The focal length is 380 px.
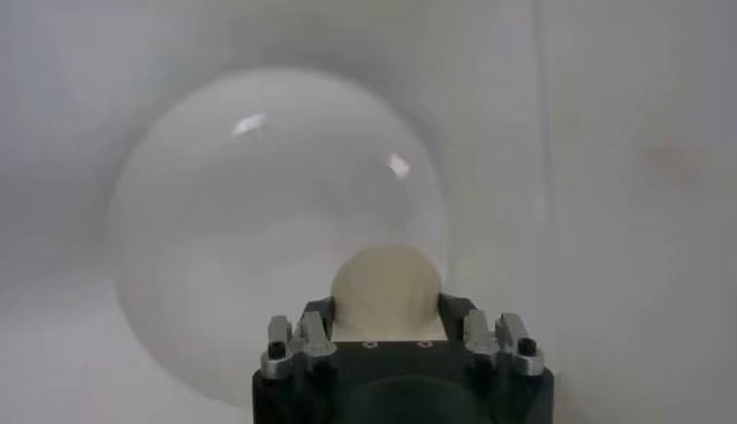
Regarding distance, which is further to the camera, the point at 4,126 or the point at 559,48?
the point at 559,48

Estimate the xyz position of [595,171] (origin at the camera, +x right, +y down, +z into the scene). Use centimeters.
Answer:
(26.8, -5.4, 45.6)

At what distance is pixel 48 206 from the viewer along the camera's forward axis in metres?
0.32

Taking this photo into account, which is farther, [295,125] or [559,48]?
[559,48]

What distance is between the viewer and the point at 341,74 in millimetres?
405

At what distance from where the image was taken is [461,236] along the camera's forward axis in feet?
1.51

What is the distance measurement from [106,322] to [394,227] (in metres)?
0.28

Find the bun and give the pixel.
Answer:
(386, 290)

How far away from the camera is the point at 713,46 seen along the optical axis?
1.317 ft

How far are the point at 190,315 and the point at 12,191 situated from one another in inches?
6.83

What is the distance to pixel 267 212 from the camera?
1.244 ft

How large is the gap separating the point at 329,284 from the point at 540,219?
28.6cm

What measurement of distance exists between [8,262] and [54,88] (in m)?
0.15

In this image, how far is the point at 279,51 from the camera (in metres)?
0.38

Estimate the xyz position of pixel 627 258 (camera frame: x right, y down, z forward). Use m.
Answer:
(0.289, 0.048, 0.431)

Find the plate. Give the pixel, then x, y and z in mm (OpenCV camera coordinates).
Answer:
(232, 232), at (-136, 15, 367)

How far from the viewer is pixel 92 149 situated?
32.8 cm

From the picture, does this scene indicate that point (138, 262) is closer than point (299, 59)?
Yes

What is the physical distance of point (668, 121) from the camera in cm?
41.1
